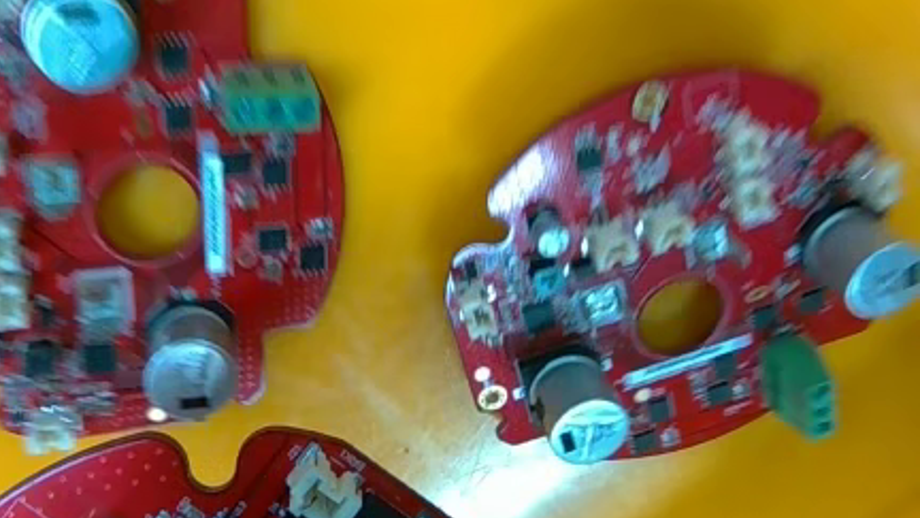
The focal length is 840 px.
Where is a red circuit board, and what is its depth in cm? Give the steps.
Position in the image: (669, 148)
Edge pixels: (452, 325), (804, 224)
Apparent size = sqrt((804 - 452)**2 + (325 - 224)**2) = 366 px
Physical size ~ 7.3 cm
Depth = focal length * physical size / apparent size = 840 * 7.3 / 366 = 16.8 cm
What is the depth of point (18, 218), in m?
0.149
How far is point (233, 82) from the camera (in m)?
0.147
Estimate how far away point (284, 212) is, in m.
0.163
